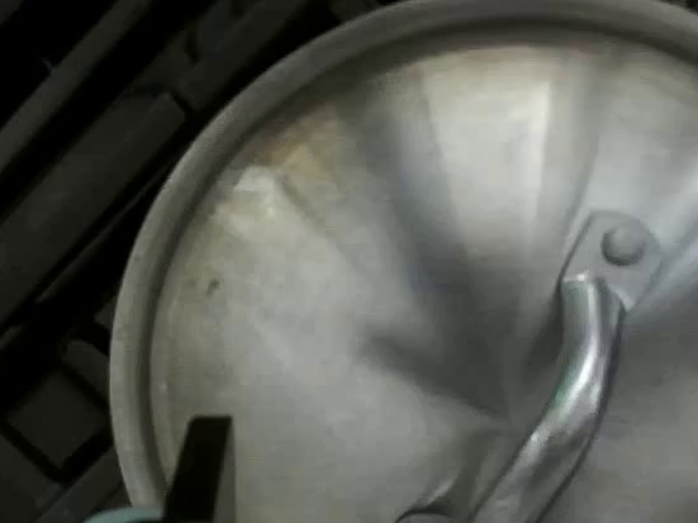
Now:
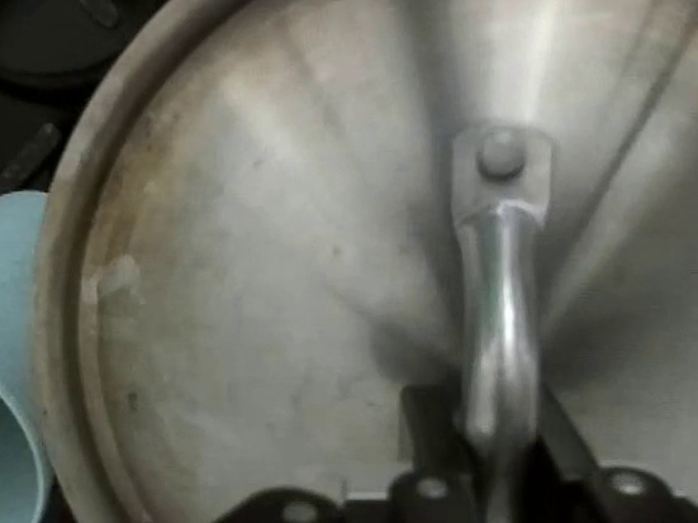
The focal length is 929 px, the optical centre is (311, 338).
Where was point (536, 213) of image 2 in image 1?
moved
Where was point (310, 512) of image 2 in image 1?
on the gripper
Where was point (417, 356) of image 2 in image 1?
moved
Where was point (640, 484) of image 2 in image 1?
on the gripper
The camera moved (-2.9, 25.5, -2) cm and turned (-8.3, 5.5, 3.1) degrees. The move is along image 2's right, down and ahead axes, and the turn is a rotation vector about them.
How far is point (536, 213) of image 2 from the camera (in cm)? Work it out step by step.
In image 1: it moved, so can't triangulate
Depth ≈ 16.3 cm
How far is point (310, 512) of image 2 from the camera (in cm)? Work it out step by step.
In image 1: it moves with the camera, so can't triangulate
Depth ≈ 12.0 cm
